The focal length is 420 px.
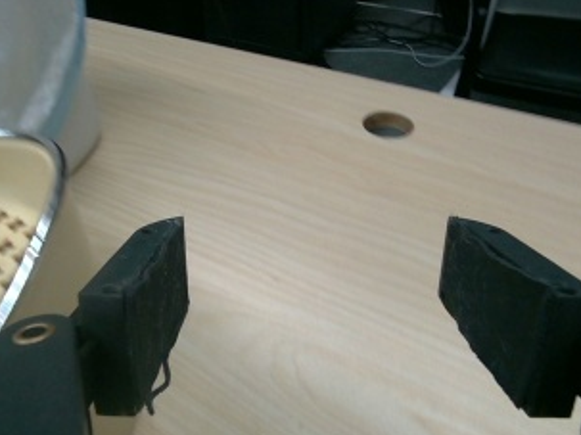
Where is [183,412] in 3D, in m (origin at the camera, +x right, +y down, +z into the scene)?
(-0.056, 0.101, 0.213)

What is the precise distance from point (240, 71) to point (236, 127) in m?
0.122

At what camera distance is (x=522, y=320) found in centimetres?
7.4

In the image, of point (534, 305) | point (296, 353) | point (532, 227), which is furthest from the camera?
point (532, 227)

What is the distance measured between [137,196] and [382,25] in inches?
85.93

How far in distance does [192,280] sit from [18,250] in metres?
0.125

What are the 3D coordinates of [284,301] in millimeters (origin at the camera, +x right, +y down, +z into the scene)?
(-4, 53, 262)

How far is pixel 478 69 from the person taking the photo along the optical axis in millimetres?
988

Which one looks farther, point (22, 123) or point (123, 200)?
point (123, 200)

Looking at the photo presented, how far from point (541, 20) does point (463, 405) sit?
1.249m

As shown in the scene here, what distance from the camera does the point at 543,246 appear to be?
0.298 metres

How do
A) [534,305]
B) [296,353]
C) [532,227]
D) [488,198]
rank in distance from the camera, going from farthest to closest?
[488,198] → [532,227] → [296,353] → [534,305]

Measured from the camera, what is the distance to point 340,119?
16.37 inches

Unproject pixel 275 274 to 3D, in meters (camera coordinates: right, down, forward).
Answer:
(-0.011, 0.038, 0.277)

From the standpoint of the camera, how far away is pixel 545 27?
108.7 centimetres

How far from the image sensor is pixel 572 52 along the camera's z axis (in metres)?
0.983

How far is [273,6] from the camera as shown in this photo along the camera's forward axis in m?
1.649

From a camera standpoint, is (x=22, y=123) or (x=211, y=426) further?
(x=22, y=123)

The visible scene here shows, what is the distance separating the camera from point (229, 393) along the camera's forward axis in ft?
0.725

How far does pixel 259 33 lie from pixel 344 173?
158.3 cm

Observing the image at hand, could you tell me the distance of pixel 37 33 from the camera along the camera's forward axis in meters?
0.263

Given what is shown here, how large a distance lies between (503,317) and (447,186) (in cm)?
28.1

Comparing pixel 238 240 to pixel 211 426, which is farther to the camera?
pixel 238 240
